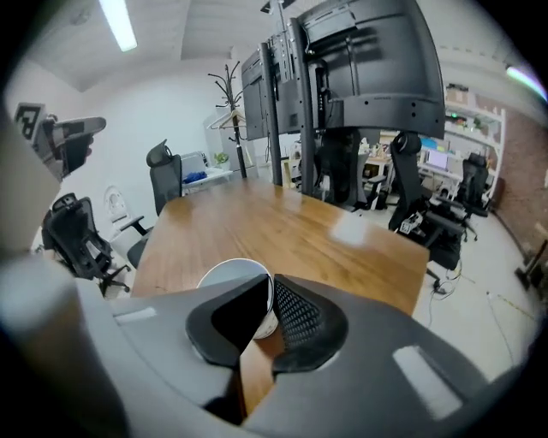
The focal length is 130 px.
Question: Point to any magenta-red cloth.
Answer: The camera can't see the magenta-red cloth from here.

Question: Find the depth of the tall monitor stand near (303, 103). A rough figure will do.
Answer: ~35 centimetres

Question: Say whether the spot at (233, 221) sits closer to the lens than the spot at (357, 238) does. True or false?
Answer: false

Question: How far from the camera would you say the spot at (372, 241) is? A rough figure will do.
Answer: ~24 centimetres

